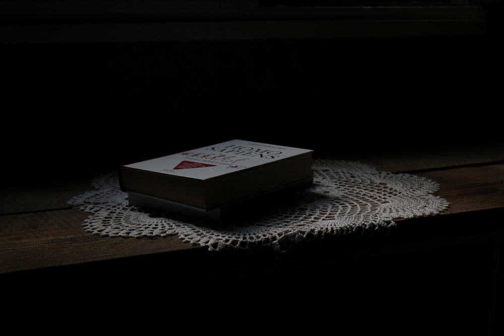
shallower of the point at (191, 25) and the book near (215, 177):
book near (215, 177)
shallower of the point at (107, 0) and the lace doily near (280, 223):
lace doily near (280, 223)
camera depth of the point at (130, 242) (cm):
81.9
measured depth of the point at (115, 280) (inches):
31.1
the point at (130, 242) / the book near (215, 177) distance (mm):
124
